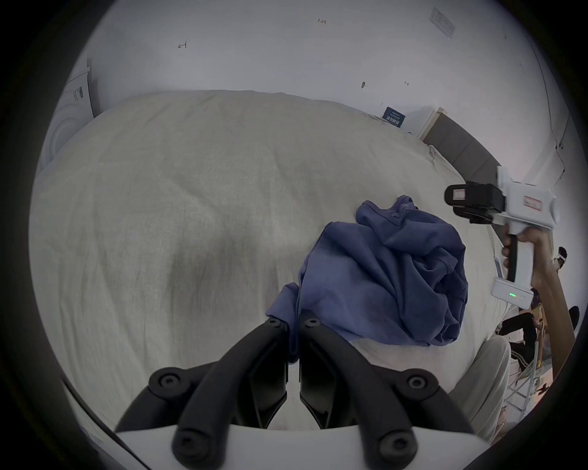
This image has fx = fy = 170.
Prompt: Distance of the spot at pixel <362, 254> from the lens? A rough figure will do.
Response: 199 mm

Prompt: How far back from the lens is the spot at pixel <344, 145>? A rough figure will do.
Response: 416 mm

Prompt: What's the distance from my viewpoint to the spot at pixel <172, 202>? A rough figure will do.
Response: 199 mm

